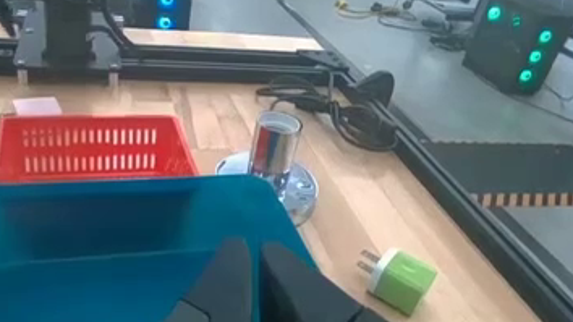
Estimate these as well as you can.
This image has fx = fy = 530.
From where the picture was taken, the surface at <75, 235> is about 14.4 inches away.
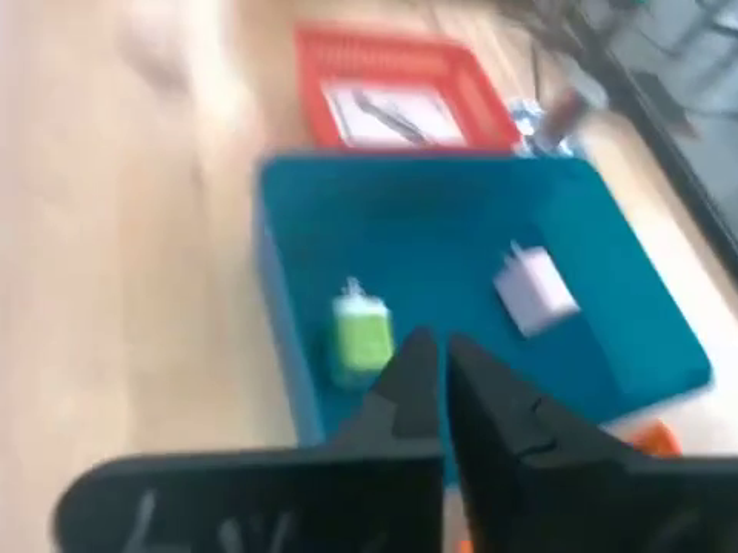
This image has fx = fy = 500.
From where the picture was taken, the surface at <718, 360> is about 15.6 inches away.
